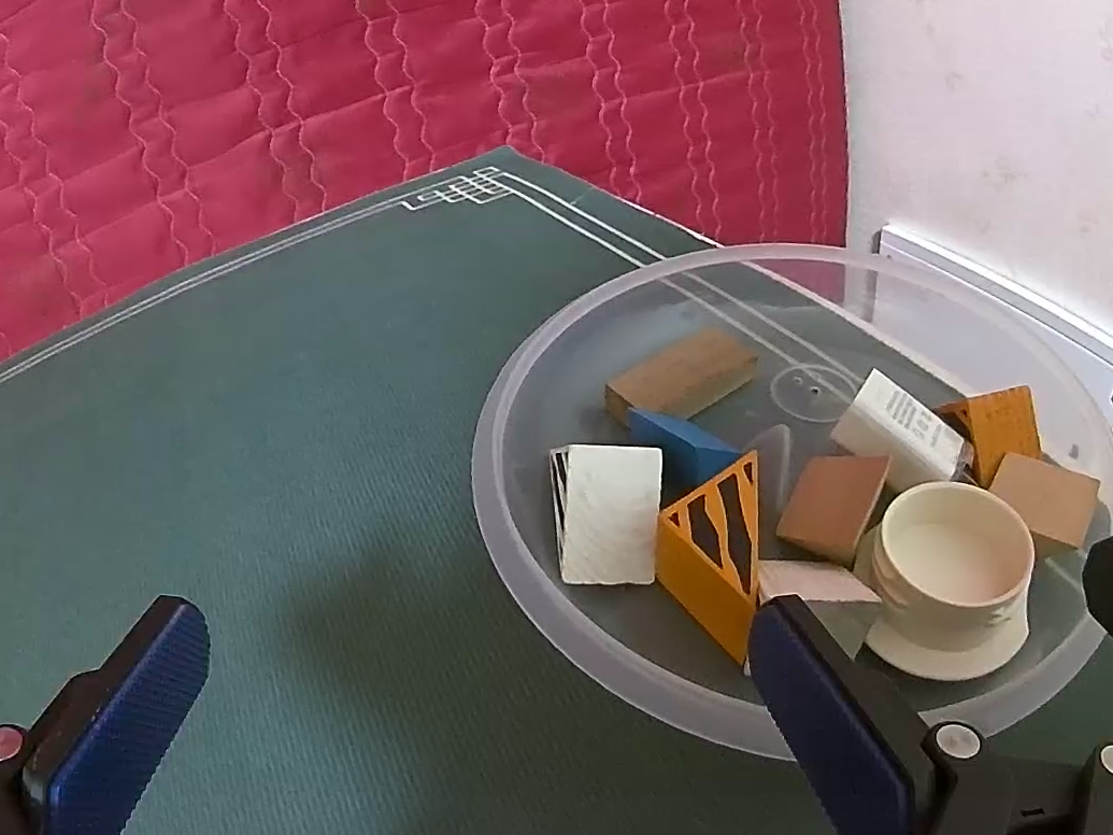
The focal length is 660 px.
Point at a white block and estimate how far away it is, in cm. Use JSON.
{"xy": [607, 489], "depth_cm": 19.4}
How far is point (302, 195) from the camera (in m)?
0.514
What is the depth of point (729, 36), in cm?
59.2
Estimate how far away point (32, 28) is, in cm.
35.0
